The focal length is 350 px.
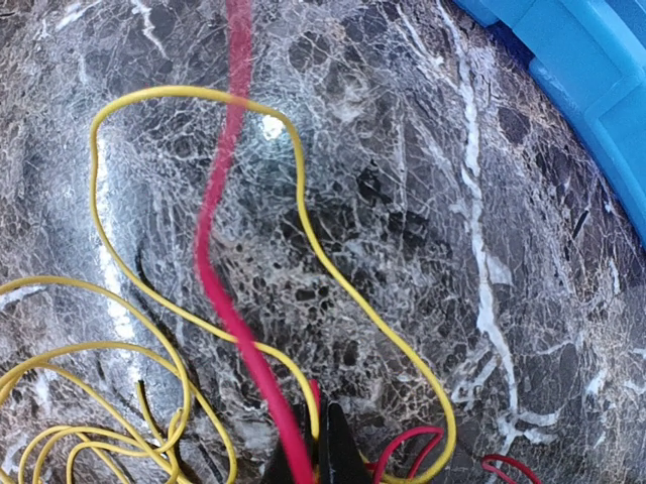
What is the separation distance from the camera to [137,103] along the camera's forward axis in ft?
0.352

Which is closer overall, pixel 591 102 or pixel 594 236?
pixel 591 102

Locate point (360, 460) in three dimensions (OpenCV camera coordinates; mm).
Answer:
(10, 47, 64)

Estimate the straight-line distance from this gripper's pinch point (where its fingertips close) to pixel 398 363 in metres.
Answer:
0.030

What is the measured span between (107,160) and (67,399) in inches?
3.36

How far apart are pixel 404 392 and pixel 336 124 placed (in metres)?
0.089

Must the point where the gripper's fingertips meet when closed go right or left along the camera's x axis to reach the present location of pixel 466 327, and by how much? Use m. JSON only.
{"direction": "right", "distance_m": 0.050}

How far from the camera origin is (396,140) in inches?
4.36

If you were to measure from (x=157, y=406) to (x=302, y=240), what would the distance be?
0.071 metres

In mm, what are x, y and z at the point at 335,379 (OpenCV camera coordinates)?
(7, 41, 99)

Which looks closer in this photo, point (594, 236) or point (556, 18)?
point (556, 18)

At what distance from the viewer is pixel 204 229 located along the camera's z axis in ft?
0.337

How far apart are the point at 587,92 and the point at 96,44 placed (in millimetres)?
191

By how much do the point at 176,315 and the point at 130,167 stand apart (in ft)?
0.169

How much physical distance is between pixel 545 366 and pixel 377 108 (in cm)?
11.3

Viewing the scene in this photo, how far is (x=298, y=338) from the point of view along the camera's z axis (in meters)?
0.100

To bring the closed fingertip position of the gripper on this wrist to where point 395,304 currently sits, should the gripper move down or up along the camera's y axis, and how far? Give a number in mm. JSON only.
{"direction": "up", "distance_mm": 33}

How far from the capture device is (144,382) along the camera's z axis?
94 millimetres

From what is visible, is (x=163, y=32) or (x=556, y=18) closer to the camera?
(x=556, y=18)

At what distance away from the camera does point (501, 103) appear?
117mm

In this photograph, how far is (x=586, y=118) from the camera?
0.304 ft

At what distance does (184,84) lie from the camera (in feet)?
0.358

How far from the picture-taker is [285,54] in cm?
11.3

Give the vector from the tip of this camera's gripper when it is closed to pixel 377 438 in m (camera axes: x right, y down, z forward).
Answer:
(0.020, 0.010, 0.003)

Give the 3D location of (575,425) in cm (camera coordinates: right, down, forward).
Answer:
(10.9, 7.5, 10.1)
